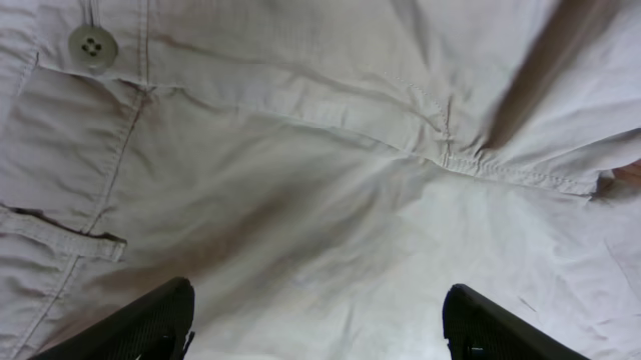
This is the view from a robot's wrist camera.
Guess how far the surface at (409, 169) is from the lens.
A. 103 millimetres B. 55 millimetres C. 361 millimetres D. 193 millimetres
D

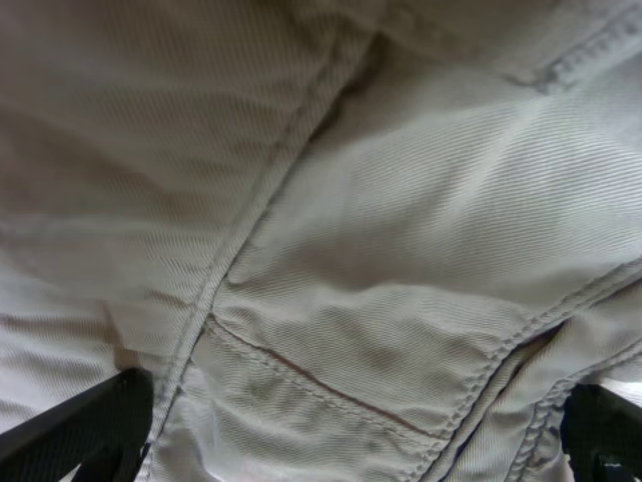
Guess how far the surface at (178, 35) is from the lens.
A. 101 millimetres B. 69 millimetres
B

